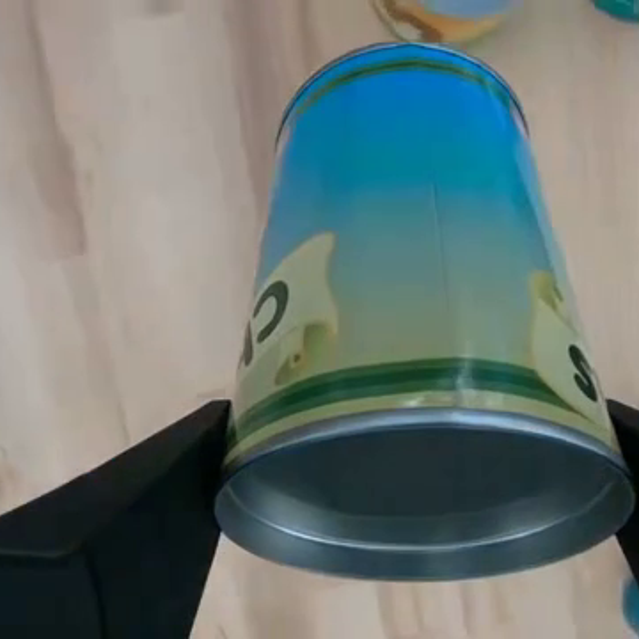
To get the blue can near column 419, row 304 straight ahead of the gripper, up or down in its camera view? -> up
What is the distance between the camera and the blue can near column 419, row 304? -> 8.4 cm
